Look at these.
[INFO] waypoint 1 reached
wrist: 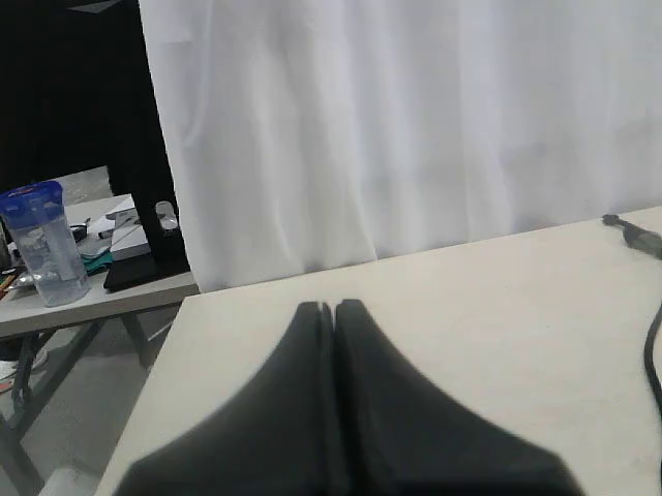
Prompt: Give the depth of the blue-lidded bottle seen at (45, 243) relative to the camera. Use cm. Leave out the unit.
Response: 86.0

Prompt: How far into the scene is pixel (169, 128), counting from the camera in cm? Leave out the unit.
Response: 63.9

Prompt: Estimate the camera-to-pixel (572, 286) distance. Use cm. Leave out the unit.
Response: 55.7

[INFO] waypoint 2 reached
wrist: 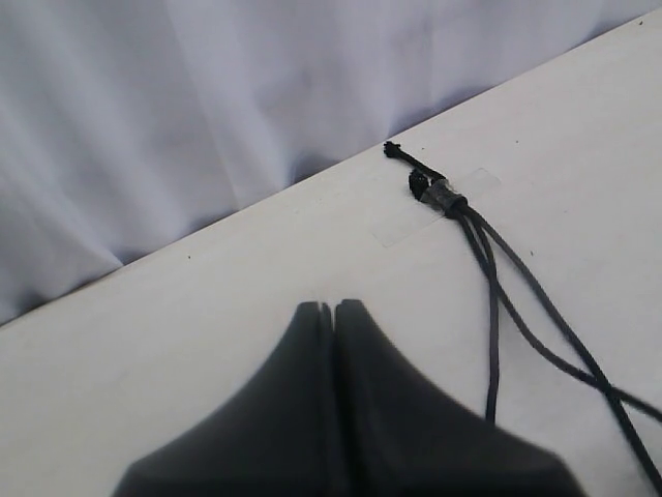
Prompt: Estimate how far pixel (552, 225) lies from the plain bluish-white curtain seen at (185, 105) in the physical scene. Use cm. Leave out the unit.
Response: 34.9

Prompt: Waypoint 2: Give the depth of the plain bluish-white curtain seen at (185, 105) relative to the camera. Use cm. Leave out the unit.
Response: 44.3

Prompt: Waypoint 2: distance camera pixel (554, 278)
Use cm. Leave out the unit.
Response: 43.7

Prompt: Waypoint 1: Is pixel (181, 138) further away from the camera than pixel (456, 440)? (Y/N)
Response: Y.

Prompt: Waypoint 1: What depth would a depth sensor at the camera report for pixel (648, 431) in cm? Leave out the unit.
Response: 36.2

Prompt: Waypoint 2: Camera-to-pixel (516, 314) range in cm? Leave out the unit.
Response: 42.0

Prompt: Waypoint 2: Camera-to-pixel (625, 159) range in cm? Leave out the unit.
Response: 51.5

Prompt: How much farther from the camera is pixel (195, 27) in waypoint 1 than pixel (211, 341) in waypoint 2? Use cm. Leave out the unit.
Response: 15.0

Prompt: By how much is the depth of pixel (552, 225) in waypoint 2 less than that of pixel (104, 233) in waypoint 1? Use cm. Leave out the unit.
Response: 67.9

